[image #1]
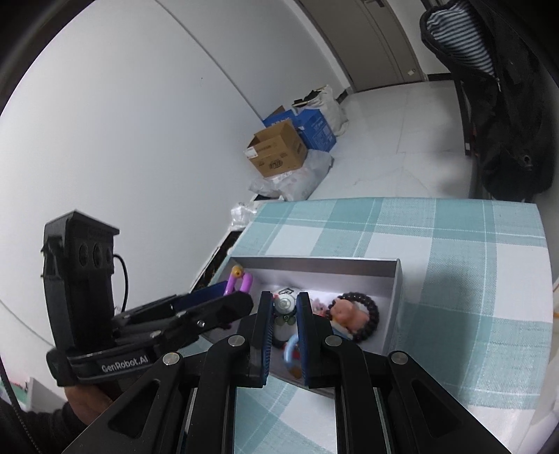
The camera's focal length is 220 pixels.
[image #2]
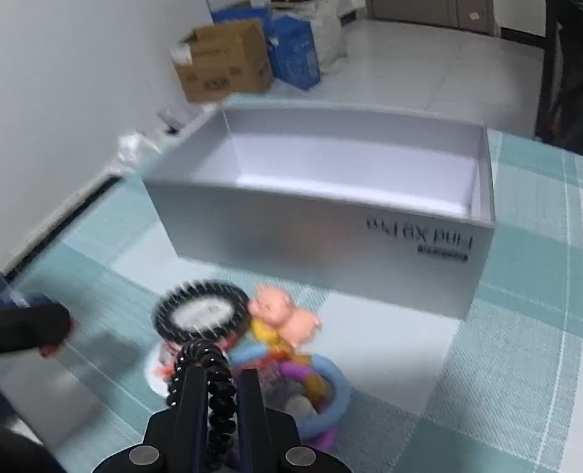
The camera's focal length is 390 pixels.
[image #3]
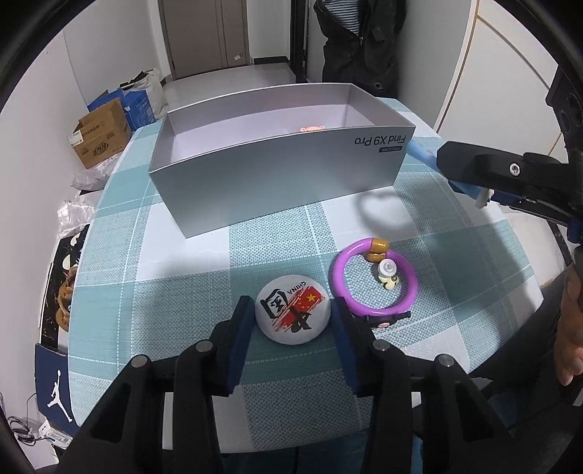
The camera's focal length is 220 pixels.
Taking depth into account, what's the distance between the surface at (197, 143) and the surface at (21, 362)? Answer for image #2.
Roughly 188 millimeters.
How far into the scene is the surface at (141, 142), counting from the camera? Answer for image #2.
Depth: 1062 millimeters.
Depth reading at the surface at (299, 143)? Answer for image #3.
Estimated at 120 millimeters.
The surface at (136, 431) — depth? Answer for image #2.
157 millimeters from the camera.
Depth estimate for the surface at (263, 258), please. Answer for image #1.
It's roughly 213 millimeters from the lens.
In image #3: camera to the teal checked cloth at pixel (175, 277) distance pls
Its depth is about 137 millimeters.
